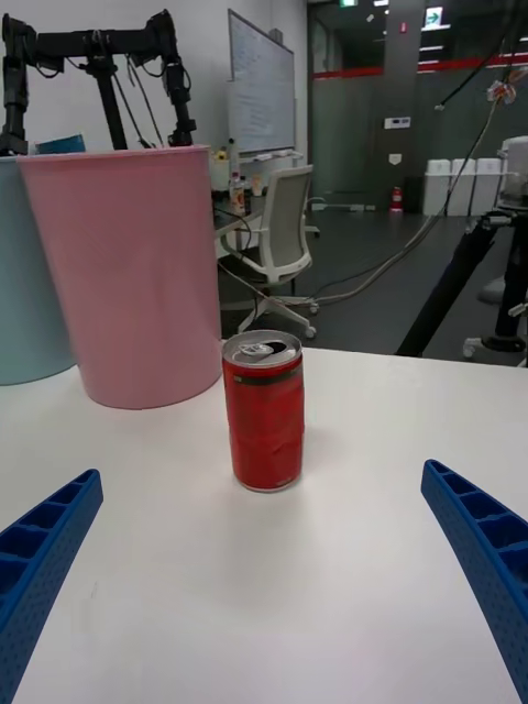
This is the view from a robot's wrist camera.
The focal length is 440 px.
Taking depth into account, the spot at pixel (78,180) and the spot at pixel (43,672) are 0.301 m apart.
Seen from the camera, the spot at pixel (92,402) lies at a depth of 0.423 m.
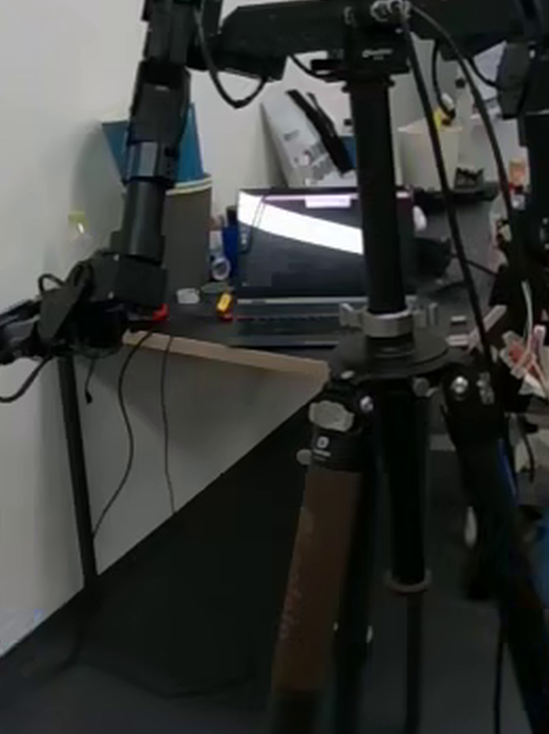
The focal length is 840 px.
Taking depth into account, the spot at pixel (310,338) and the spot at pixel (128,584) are 0.845 m apart.
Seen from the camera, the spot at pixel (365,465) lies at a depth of 0.672 m.
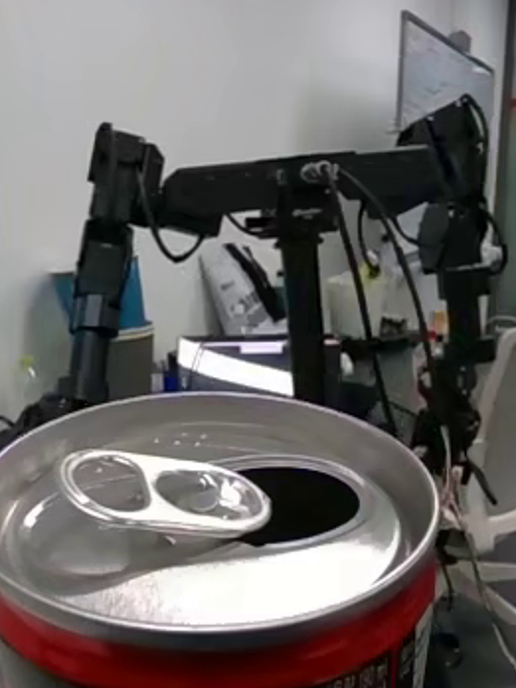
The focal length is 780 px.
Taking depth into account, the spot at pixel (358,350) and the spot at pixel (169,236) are 0.697 m apart.
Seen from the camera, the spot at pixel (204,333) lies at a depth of 2.403 m.
